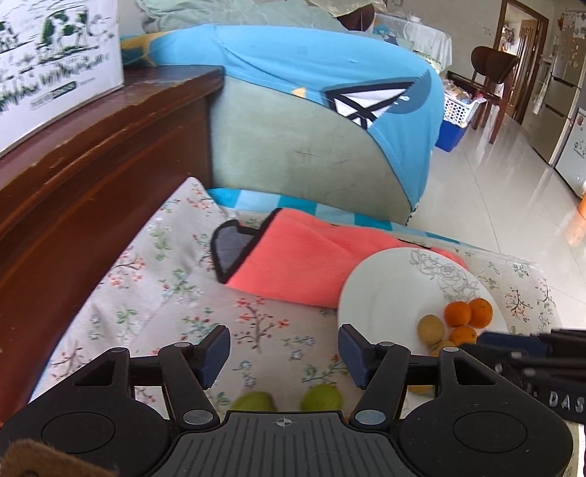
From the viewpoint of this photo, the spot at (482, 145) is 185.5 centimeters away.
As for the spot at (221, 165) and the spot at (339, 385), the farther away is the spot at (221, 165).
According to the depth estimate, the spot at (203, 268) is 31.6 centimeters from the camera.
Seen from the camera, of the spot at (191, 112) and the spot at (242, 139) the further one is the spot at (242, 139).
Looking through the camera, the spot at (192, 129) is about 35.3 centimeters away.
